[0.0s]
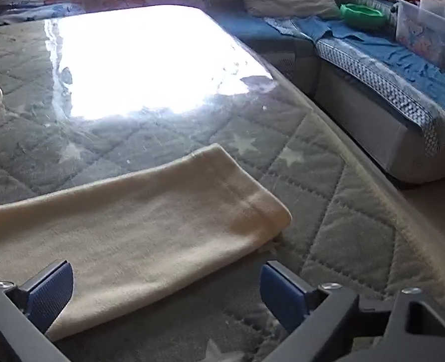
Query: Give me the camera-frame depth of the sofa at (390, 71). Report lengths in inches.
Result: I'd say 54.0in.
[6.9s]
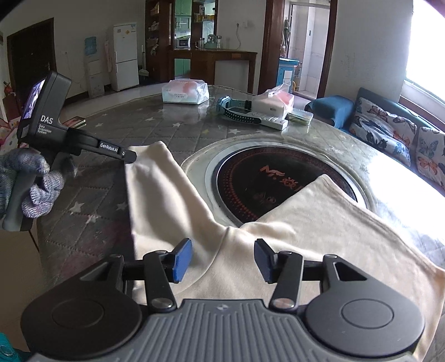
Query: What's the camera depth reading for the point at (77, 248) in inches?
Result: About 7.5in from the camera.
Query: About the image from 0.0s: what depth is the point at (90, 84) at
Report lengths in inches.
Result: The point at (90, 84) sits about 13.6in away.
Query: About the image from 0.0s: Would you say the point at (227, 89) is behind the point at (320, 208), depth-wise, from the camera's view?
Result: Yes.
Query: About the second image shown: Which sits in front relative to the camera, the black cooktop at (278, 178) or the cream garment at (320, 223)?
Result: That's the cream garment.
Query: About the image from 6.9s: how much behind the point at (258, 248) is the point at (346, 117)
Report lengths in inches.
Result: 49.9in, approximately.
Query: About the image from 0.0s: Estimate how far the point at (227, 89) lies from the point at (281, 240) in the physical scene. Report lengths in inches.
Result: Around 7.6in.
